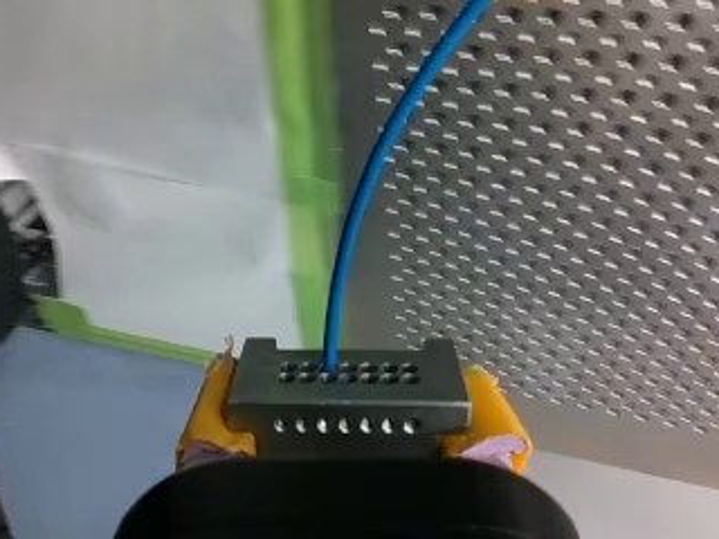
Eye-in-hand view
The depth of the table seen at [628, 225] is 16.2 inches.
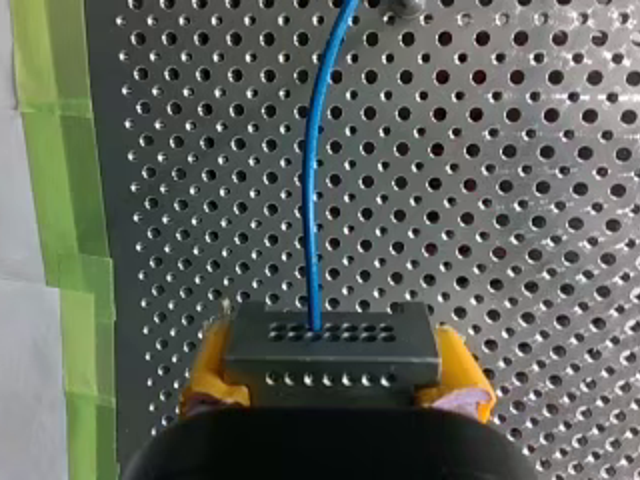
The depth of the point at [453, 281] is 14.5 inches.
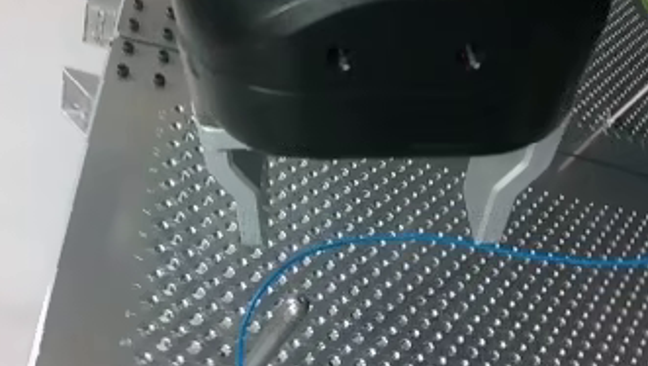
The depth of the upright post seen at [265, 339] is 11.1 inches.
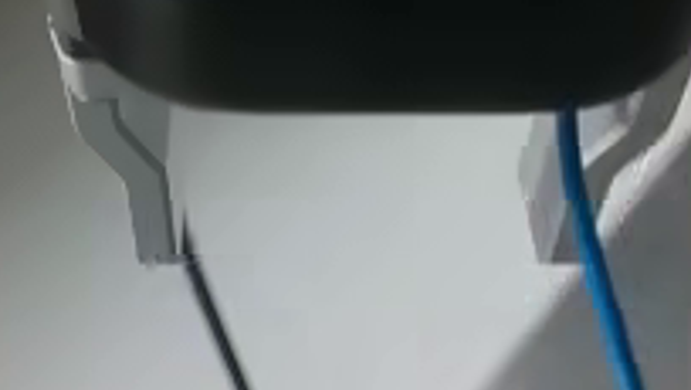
The depth of the point at [381, 144] is 13.4 inches.
